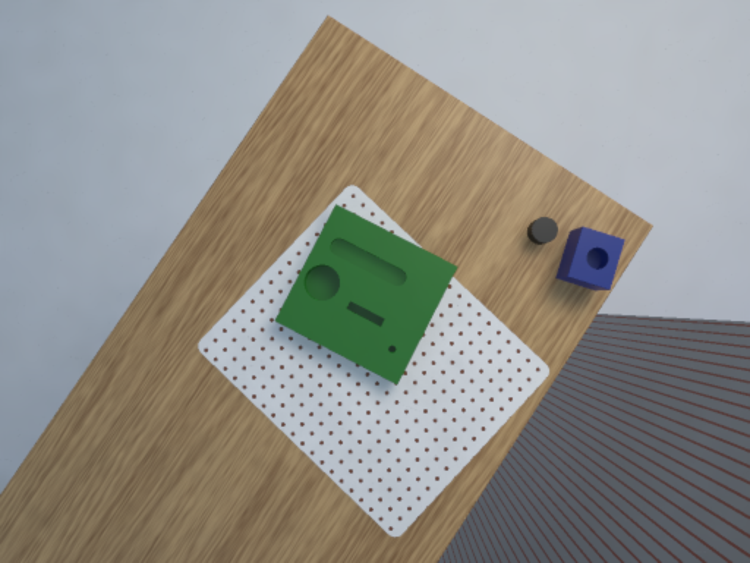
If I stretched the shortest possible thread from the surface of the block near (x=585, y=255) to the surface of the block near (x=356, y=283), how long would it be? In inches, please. 5
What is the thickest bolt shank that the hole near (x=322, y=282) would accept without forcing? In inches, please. 2
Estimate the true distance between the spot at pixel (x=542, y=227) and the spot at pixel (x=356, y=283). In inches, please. 10
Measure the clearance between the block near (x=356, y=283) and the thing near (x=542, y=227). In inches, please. 4
